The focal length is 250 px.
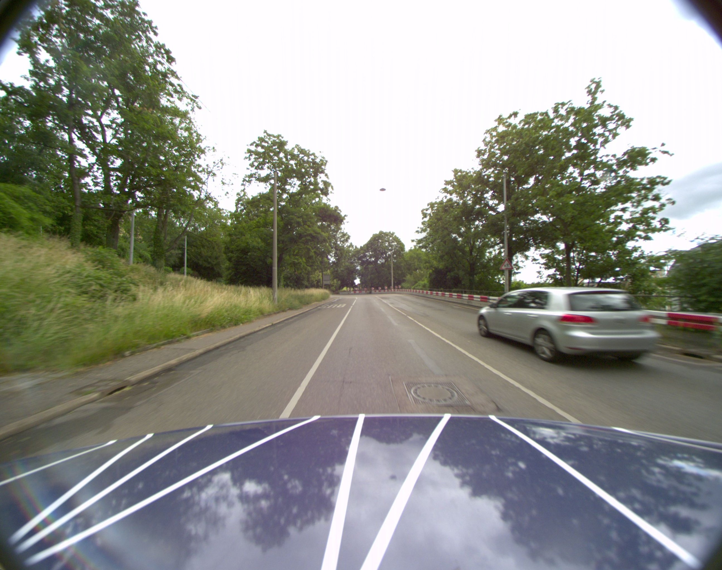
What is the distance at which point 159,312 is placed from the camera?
7.72 metres

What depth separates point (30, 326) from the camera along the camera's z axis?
5.59m

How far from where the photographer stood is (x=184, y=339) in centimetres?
779

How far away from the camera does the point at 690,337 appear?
127 inches

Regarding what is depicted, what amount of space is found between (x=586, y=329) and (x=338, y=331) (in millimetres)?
7541

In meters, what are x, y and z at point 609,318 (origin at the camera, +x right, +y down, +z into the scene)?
(3.70, 0.47, 3.81)

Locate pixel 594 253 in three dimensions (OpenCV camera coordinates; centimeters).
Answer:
(1731, -254, 1888)

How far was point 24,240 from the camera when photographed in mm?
10816

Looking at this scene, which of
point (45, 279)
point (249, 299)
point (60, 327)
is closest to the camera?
point (60, 327)

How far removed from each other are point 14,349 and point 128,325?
2.06 meters

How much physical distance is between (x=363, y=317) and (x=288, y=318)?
4.22 metres

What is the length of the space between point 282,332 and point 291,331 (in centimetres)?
35

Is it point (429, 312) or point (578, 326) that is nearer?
point (578, 326)

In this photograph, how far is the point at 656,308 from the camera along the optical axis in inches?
138

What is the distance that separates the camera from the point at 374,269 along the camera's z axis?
6607 cm

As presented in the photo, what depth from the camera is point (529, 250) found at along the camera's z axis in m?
19.8

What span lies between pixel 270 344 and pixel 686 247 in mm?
12077

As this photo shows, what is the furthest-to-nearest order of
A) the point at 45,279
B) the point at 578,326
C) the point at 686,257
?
the point at 45,279 → the point at 686,257 → the point at 578,326

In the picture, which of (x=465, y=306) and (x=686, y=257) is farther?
(x=465, y=306)

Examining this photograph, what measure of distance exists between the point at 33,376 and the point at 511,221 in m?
22.3

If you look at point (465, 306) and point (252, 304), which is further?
point (465, 306)

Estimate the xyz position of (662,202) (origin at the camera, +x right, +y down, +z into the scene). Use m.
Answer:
(14.56, -4.14, 12.29)

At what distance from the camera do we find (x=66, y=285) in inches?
335
